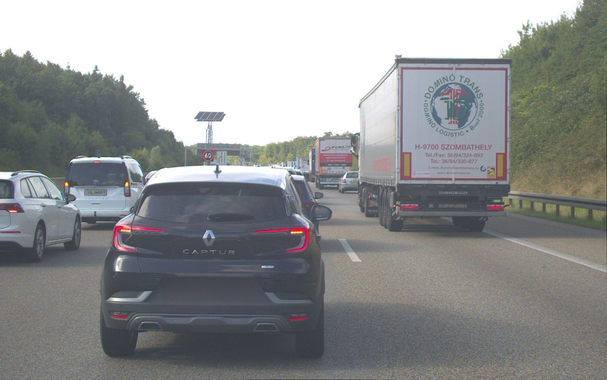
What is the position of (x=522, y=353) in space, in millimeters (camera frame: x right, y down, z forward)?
(1874, 1408, 9190)

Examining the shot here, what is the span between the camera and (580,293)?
1366 cm

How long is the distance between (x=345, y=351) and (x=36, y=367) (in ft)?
8.42

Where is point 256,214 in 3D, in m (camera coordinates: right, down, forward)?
(-0.34, 0.21, 8.31)

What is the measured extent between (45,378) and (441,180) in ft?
54.8

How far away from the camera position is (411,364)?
8657mm

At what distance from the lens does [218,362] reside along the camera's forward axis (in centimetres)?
845

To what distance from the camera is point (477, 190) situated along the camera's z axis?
2392 centimetres

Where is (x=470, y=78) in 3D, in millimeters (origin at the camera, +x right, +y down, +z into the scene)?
(3733, -2366, 23882)

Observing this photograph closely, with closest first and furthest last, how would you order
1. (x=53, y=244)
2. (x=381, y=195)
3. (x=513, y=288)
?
(x=513, y=288)
(x=53, y=244)
(x=381, y=195)

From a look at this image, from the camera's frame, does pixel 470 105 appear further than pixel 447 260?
Yes

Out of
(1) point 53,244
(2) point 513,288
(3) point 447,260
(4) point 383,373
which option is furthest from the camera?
(3) point 447,260

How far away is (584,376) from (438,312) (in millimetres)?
3588

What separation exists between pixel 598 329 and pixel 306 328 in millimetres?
3811

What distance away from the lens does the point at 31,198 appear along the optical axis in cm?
1702

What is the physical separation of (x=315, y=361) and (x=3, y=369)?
2389 mm

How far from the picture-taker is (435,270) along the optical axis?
55.0ft

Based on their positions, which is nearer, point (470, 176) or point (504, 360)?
point (504, 360)

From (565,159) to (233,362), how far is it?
46701 mm

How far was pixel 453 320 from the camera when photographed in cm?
1128

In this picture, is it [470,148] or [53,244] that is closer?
[53,244]

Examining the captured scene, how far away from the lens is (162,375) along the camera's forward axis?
8166mm

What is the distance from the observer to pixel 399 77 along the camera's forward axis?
24.1 metres
